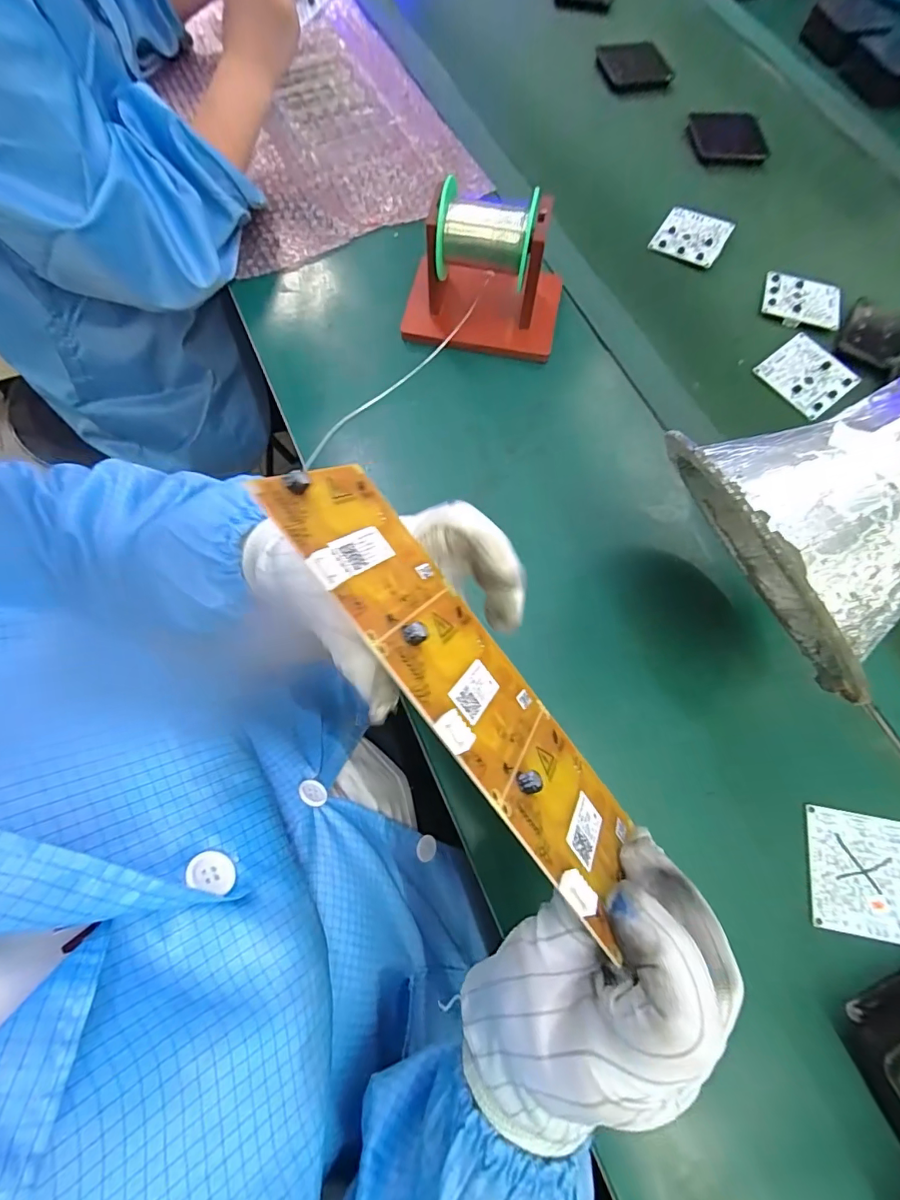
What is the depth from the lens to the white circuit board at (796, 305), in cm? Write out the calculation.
Edge pixels: (762, 295), (841, 309)
True size across the view: about 8.0 cm
Size in pixels = sqrt((841 - 762)^2 + (309 - 295)^2) = 80 px
Focal length: about 470 px
Distance from the camera = focal length * true size / size in pixels = 470 * 8.0 / 80 = 47.0 cm
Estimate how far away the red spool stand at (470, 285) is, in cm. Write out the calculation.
Edge pixels: (543, 193), (543, 362)
True size across the view: about 14.5 cm
Size in pixels = 362 - 193 = 169 px
Distance from the camera = focal length * true size / size in pixels = 470 * 14.5 / 169 = 40.3 cm
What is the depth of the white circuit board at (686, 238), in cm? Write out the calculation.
Edge pixels: (660, 225), (724, 248)
True size across the view: about 7.1 cm
Size in pixels = sqrt((724 - 660)^2 + (248 - 225)^2) = 68 px
Distance from the camera = focal length * true size / size in pixels = 470 * 7.1 / 68 = 49.1 cm
